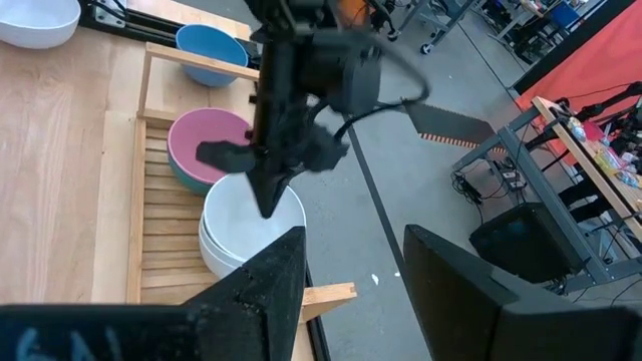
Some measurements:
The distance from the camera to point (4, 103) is 48.9 centimeters.
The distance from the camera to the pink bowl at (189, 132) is 54.3 centimeters.
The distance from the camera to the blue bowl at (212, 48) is 73.3 centimeters.
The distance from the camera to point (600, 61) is 378.0 centimeters.
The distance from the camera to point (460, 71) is 417.9 centimeters.
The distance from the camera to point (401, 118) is 278.6 centimeters.
